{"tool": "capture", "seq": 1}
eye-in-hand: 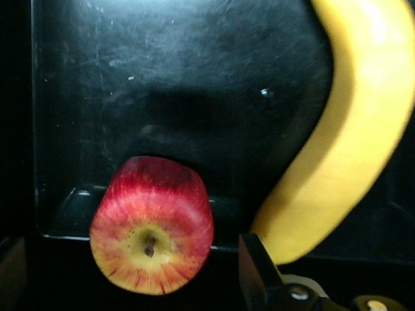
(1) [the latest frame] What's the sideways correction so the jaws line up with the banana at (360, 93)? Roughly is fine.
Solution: 12 centimeters to the right
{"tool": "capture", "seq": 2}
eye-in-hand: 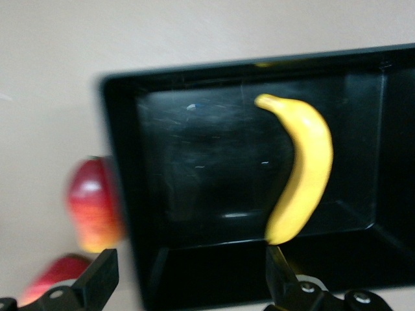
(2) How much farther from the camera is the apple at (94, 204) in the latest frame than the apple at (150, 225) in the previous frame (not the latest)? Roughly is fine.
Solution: 9 centimeters
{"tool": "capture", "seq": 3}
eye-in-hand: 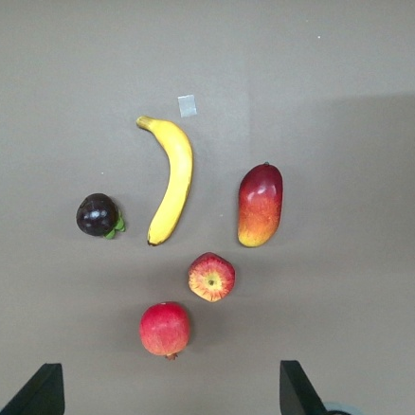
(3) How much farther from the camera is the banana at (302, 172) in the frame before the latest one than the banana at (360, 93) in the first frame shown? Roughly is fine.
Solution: 11 centimeters
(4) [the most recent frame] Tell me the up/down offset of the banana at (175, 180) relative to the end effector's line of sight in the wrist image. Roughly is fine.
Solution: 10 centimeters up
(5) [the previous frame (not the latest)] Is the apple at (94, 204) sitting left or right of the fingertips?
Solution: left
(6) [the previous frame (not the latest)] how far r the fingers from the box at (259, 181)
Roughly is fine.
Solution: 19 centimeters
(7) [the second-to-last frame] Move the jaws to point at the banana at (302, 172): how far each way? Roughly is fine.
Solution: 12 centimeters to the right; 3 centimeters up
